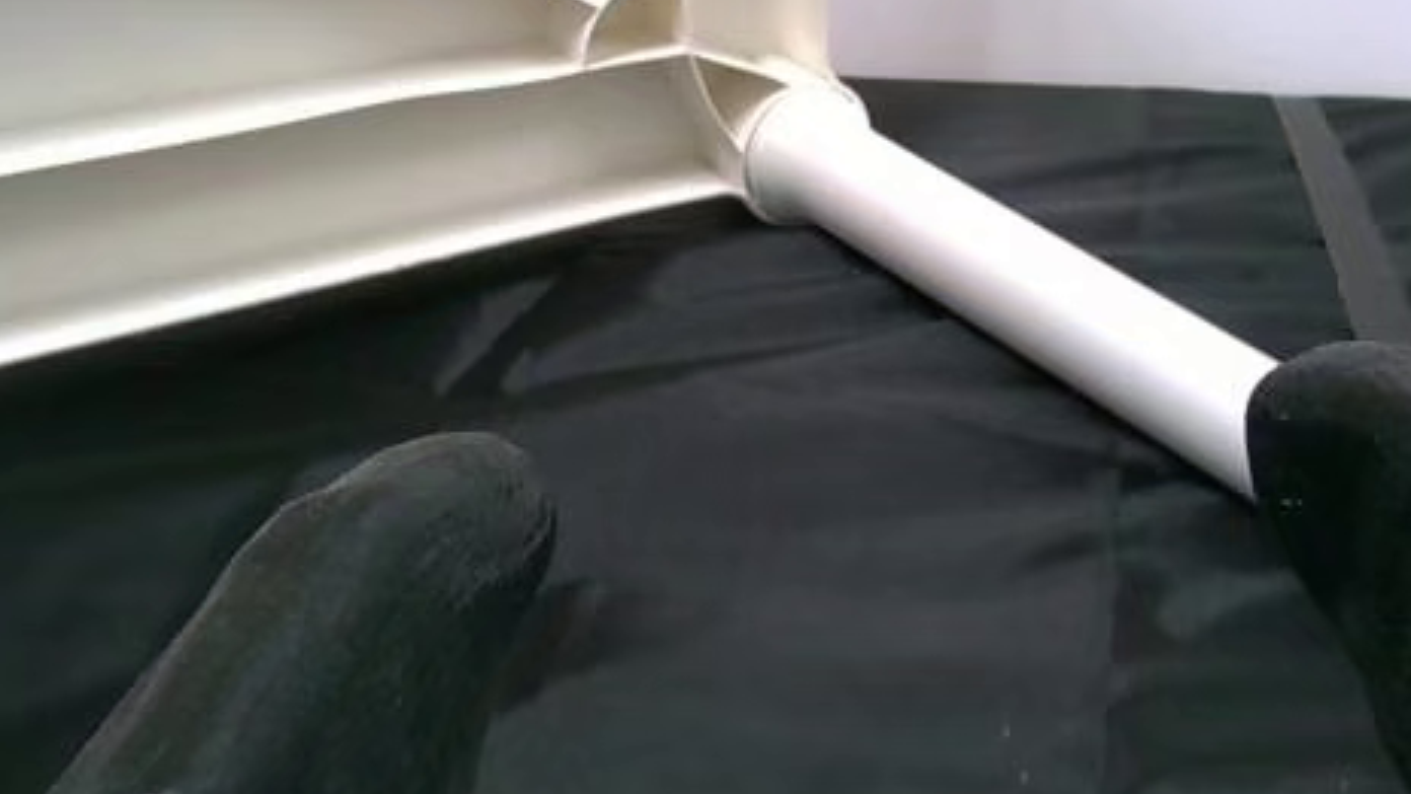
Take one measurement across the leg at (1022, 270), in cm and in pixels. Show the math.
Actual span ~ 3.4 cm
Endpoints: (986, 333), (1046, 230)
Span in the image = sqrt((1046 - 986)**2 + (333 - 230)**2) = 119 px
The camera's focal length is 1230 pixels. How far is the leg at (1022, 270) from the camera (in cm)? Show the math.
Distance = focal length * actual span / span in the image = 1230 * 3.4 / 119 = 35.1 cm
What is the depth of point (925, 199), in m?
0.383
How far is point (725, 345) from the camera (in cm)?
36.6
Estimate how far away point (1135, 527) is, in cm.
28.3
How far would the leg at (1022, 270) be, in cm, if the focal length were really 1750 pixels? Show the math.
Distance = focal length * actual span / span in the image = 1750 * 3.4 / 119 = 50.0 cm
